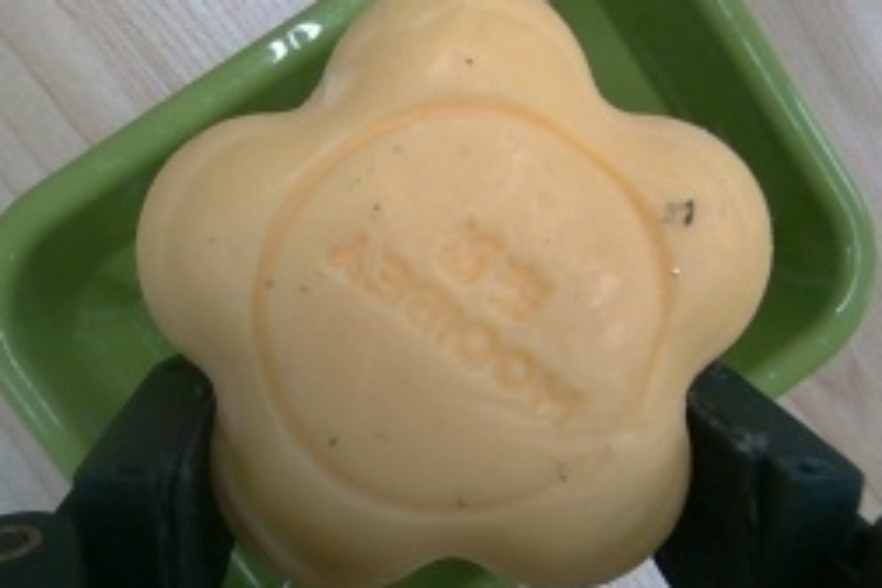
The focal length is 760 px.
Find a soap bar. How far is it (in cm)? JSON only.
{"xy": [456, 250], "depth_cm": 6.6}
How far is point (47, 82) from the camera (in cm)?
14.0
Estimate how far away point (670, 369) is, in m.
0.073
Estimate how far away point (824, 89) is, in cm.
15.9
